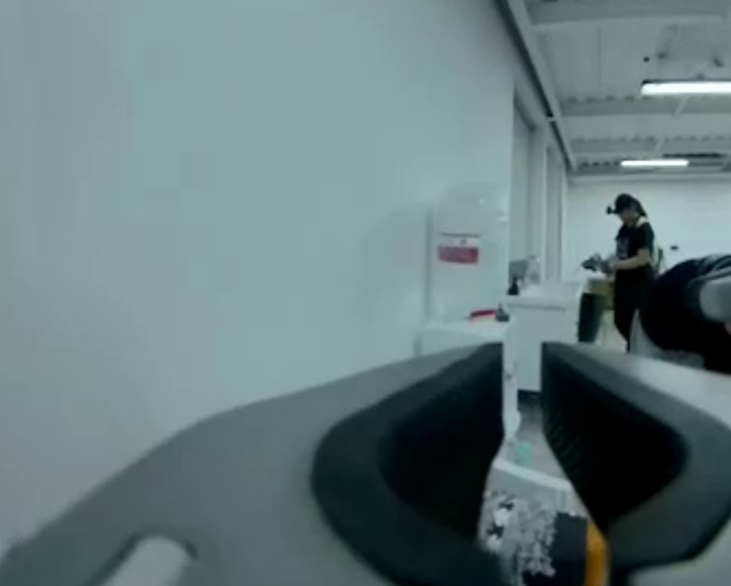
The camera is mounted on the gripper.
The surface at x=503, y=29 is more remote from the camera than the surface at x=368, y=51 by 42.9 inches.
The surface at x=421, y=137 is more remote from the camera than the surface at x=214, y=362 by 20.9 inches.
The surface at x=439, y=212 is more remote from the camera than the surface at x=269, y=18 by 22.4 inches.
